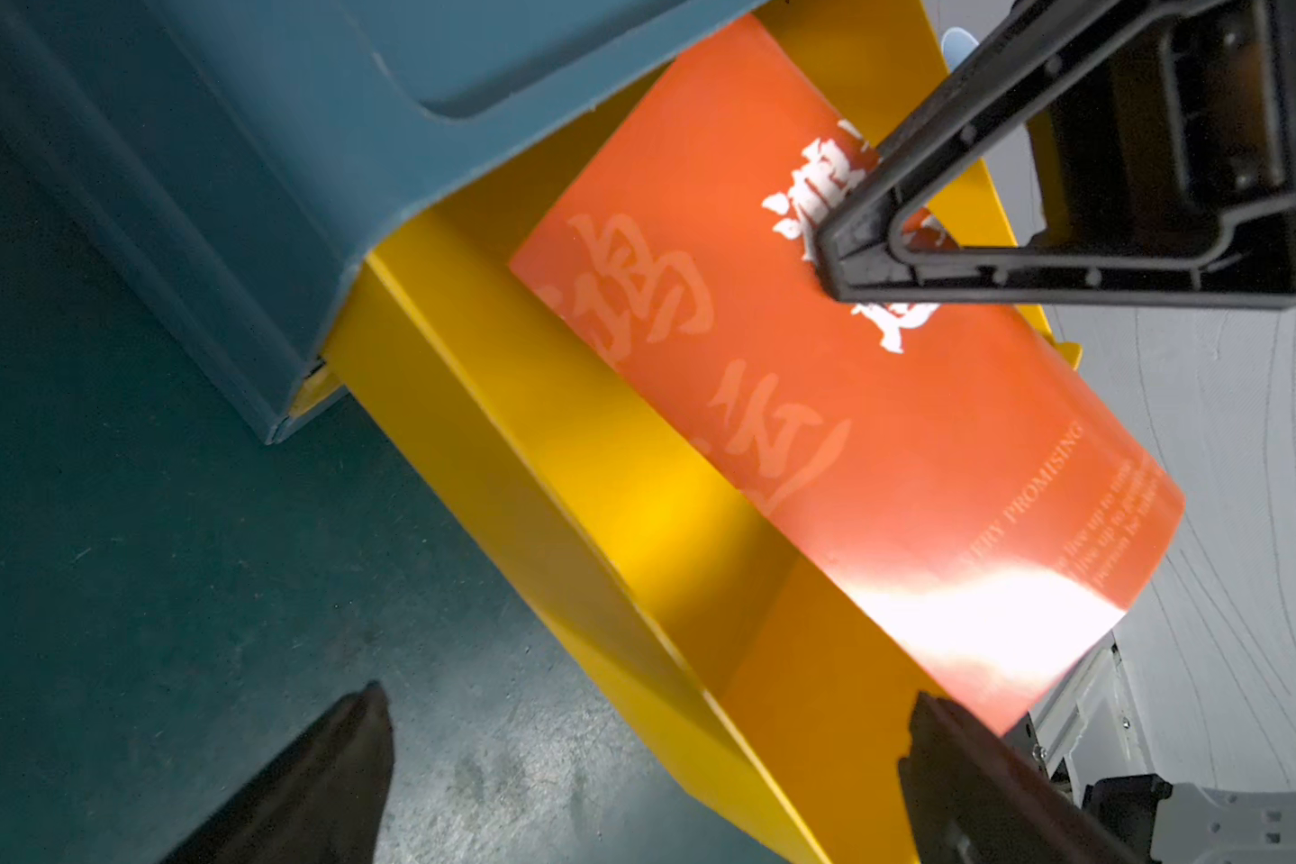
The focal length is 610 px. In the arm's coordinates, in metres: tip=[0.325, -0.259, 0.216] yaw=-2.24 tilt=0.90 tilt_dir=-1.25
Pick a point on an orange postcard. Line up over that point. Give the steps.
Orange postcard: at (909, 432)
Spot straight below the gripper: (380, 630)
Gap right in the picture ≈ 0.044 m
Gap up in the picture ≈ 0.048 m
Picture right, in the arm's axes = (cos(yaw), sin(yaw)) = (cos(-2.24), sin(-2.24)) = (-0.620, -0.784)
Picture up, in the arm's axes = (-sin(yaw), cos(yaw)) = (0.784, -0.620)
Move = gap right × picture right + gap up × picture up = 0.044 × (-0.620, -0.784) + 0.048 × (0.784, -0.620) = (0.010, -0.064) m
Goal = tip + move = (0.325, -0.259) + (0.010, -0.064) = (0.335, -0.323) m
Distance to move = √(0.010² + (-0.064)²) = 0.065 m
Lined up already (within 0.02 m)? 0.065 ≥ 0.02, so no
